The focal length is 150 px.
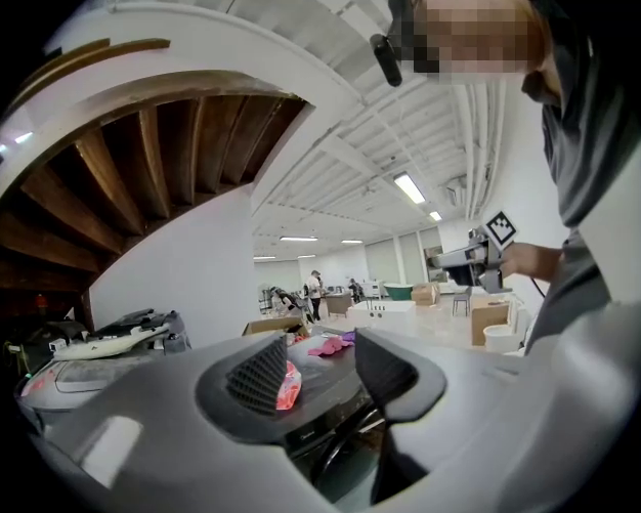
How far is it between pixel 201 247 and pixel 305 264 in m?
4.322

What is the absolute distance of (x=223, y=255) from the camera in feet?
4.790

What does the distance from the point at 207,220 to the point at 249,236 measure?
49.0 cm

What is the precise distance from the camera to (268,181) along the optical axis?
1.598 metres

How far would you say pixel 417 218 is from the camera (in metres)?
4.153

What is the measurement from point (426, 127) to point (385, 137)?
1.556 ft

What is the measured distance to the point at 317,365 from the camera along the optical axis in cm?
63.2

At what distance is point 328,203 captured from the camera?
2882mm

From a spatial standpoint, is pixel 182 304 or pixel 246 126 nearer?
pixel 246 126

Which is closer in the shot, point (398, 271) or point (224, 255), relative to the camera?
point (224, 255)

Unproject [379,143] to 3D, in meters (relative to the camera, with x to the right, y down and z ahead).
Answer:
(0.679, -1.308, 1.492)

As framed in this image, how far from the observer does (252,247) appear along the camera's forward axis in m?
1.714

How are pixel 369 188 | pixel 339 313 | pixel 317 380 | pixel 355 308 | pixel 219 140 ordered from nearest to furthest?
pixel 317 380
pixel 219 140
pixel 369 188
pixel 355 308
pixel 339 313

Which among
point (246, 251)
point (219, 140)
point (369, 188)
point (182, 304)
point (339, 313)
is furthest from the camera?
point (339, 313)

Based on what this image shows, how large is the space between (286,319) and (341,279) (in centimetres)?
407.0

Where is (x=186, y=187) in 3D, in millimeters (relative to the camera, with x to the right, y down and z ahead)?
(-1088, -559, 968)

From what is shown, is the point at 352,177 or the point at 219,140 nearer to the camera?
the point at 219,140

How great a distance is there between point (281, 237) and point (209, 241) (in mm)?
2573

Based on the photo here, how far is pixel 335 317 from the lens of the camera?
4391mm

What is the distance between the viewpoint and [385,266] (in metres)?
5.203

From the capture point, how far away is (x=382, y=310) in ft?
9.708

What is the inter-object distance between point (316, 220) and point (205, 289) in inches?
111.17

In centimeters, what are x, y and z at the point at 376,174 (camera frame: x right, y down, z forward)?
(72.7, -107.3, 181.6)
